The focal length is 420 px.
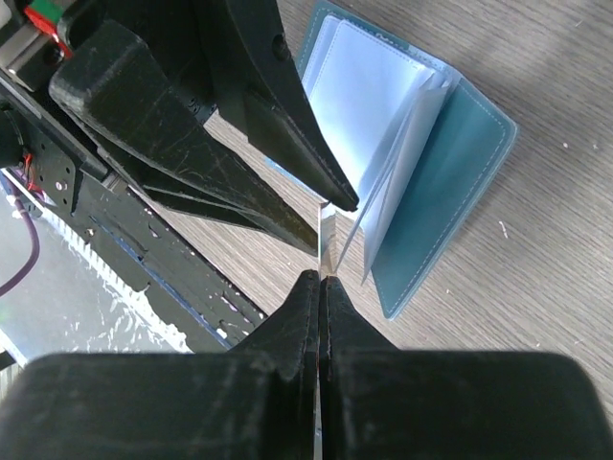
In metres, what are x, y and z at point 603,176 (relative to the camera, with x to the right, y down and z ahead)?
(0.137, -0.025, 0.182)

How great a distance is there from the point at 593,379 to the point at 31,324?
2.283ft

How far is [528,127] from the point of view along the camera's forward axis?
0.630ft

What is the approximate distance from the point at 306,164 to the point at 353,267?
129 mm

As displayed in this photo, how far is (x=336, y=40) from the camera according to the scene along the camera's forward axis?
219mm

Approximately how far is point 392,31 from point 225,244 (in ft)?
0.67

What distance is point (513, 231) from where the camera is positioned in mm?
212

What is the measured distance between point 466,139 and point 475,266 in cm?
9.3

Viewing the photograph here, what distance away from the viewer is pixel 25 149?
1.418 feet

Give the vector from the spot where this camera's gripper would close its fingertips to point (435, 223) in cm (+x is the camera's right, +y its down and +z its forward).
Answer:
(5.0, -2.0, 2.5)

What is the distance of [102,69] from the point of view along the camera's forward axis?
9.6cm

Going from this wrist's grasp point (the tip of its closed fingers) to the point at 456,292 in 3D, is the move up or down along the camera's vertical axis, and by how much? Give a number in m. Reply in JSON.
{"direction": "down", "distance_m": 0.020}

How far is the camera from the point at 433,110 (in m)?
0.19

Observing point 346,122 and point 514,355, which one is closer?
point 514,355

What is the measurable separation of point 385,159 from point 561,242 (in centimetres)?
9.9

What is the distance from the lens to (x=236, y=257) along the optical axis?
33.8cm

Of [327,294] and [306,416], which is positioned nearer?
[306,416]

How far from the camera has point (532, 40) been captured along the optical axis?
180 millimetres

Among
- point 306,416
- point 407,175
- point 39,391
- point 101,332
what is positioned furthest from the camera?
point 101,332

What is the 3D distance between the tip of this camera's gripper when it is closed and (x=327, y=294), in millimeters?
35

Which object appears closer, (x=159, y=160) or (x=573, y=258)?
(x=159, y=160)

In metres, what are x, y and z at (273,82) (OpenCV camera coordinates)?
(-0.011, -0.049, 0.139)

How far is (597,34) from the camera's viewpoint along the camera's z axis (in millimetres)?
167

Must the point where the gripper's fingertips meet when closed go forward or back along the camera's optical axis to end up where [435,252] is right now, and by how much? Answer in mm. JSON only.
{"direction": "forward", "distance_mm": 23}

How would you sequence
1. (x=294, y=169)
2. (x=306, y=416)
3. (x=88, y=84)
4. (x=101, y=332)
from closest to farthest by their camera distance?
(x=306, y=416)
(x=88, y=84)
(x=294, y=169)
(x=101, y=332)

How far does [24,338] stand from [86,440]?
77.5cm

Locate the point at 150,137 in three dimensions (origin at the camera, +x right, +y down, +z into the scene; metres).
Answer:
(-0.043, -0.025, 0.116)
